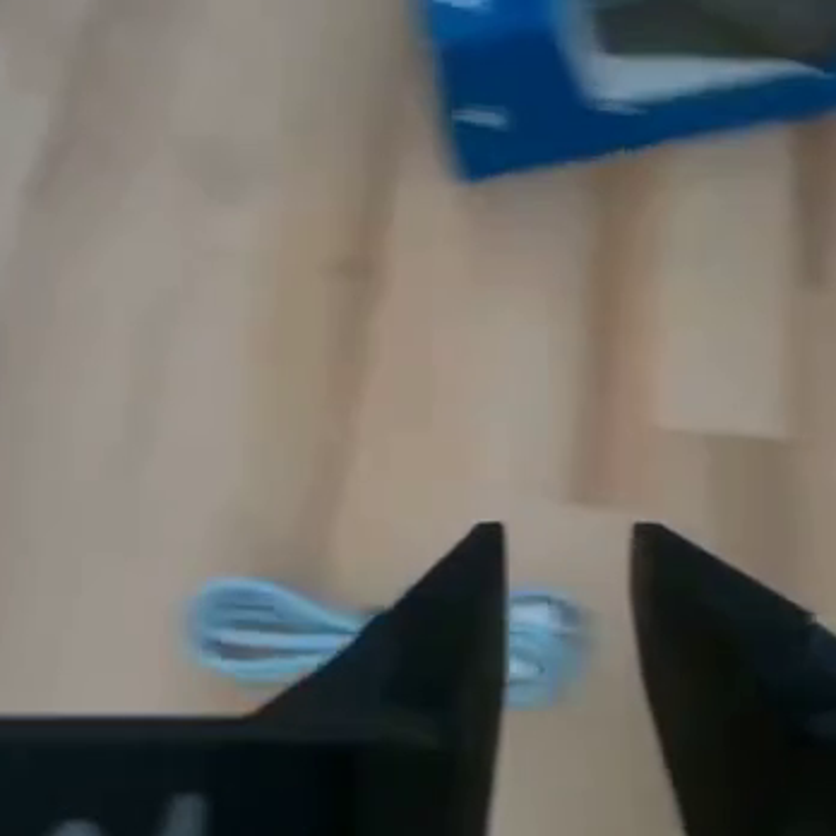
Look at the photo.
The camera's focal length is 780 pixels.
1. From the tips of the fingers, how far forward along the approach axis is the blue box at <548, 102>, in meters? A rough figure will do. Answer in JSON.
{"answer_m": 0.16}
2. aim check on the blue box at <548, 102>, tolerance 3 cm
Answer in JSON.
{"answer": false}
